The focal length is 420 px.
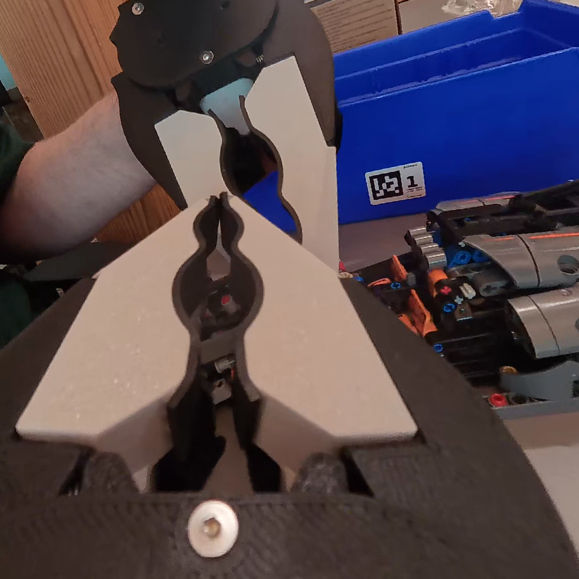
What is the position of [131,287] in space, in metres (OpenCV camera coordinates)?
(-0.035, -0.001, 0.087)

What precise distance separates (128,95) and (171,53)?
0.026 m

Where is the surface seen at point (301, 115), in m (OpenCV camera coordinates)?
(0.004, -0.068, 0.158)

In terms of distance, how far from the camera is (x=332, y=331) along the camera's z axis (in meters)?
0.086

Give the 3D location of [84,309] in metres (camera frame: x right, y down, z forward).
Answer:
(-0.042, 0.004, 0.081)

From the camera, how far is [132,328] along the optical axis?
0.079 m

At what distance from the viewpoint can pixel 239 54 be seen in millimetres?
160

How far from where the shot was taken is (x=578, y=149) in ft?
1.007

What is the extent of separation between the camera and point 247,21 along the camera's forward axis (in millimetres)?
157

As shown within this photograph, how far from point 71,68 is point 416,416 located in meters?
0.664

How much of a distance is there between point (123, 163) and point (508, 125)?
266 mm

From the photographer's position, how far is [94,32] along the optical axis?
516mm

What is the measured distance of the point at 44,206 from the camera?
0.307m

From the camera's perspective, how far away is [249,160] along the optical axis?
0.682 ft

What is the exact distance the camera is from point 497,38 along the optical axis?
0.425 metres
